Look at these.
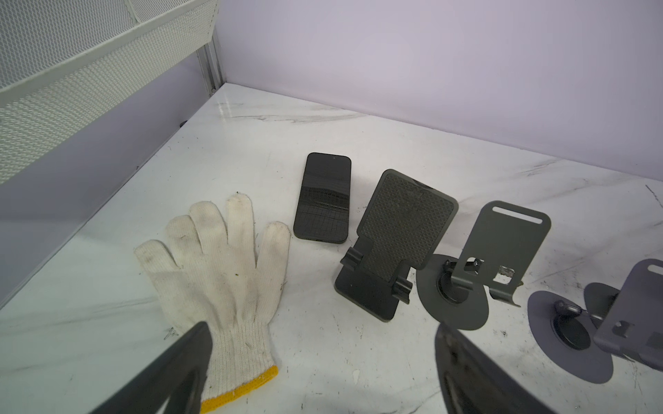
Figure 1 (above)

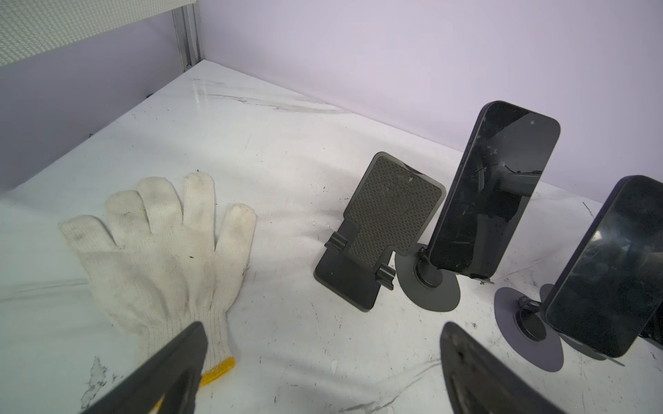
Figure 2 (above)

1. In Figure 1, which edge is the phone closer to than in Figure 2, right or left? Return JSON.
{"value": "left"}
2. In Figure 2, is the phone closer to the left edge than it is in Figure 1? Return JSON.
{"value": "no"}
